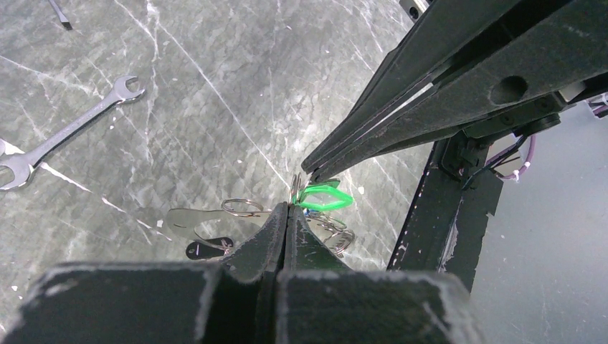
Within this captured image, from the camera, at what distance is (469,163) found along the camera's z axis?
0.47 meters

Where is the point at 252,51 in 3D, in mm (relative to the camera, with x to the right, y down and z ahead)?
(-71, -169, 427)

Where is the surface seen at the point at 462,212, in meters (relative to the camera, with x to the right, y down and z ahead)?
(0.228, 0.055, 0.440)

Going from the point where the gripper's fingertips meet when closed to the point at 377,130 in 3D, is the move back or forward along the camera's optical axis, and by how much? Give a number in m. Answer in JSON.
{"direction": "back", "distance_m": 0.035}

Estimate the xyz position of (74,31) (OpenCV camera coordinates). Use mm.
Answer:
(-271, -168, 363)

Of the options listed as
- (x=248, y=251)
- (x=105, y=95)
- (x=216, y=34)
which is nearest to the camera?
(x=248, y=251)

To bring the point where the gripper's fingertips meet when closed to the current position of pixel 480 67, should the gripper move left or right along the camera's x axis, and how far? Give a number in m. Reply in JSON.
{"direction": "right", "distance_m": 0.059}

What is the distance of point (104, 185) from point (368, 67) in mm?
392

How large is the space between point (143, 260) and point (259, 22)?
351 mm

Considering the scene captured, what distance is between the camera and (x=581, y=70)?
0.258 feet

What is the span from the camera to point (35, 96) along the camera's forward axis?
0.33 m

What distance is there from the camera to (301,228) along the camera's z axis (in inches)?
4.31

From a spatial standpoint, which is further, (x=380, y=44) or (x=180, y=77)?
(x=380, y=44)

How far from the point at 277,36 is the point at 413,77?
1.284 ft

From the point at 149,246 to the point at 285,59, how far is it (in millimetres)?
299

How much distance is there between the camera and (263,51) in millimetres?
433

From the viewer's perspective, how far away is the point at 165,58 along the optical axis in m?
0.39

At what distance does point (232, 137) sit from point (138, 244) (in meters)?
0.16

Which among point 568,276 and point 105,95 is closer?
point 105,95

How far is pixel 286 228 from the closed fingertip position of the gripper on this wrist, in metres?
0.04

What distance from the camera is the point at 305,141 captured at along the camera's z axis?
0.41 metres

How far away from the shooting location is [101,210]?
0.31 metres

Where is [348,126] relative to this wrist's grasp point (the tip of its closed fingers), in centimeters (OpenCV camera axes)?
(2.3, -3.6, -3.0)

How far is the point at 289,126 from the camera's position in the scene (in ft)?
1.34

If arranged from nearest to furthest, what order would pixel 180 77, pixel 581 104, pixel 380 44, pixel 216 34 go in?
1. pixel 180 77
2. pixel 216 34
3. pixel 380 44
4. pixel 581 104

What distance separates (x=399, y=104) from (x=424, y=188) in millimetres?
359

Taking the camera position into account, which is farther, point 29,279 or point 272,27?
point 272,27
